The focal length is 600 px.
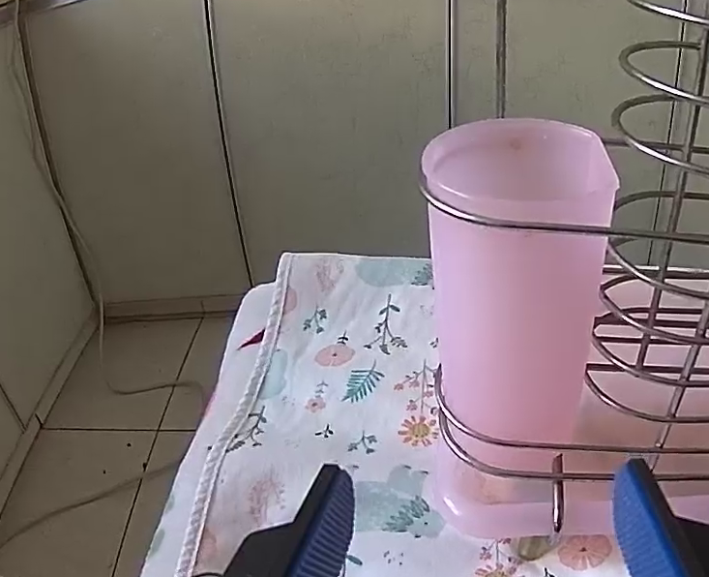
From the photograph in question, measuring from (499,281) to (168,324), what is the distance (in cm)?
116.3

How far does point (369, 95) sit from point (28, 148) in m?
0.641

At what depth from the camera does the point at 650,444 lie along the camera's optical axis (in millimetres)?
217

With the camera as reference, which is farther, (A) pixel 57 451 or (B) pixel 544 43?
(A) pixel 57 451

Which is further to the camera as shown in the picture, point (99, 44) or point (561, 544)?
point (99, 44)

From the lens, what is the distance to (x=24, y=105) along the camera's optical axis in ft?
3.117

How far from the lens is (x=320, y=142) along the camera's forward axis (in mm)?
1006

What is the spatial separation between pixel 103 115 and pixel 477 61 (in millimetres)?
667

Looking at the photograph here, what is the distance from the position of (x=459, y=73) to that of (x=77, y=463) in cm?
92.0

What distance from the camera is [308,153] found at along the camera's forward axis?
1021mm

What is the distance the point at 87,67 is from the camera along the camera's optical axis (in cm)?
94.5

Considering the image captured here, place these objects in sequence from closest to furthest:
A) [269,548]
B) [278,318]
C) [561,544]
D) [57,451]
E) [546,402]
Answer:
[269,548] → [546,402] → [561,544] → [278,318] → [57,451]

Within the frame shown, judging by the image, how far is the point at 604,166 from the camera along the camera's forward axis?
0.166 metres

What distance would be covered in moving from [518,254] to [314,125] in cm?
87.4

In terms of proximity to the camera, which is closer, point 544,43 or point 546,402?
point 546,402

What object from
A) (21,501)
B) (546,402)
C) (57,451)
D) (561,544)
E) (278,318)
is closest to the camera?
(546,402)

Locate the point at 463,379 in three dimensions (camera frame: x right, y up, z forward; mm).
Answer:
(39, -33, 209)

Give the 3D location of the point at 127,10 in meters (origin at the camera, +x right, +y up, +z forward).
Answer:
(-0.409, 0.466, 0.888)

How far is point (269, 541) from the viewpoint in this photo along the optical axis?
91mm

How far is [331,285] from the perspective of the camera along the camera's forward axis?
37.3cm

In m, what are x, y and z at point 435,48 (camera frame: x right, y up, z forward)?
(0.116, 0.386, 0.901)

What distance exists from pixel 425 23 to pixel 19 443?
3.244 feet

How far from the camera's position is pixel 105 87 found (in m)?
0.967
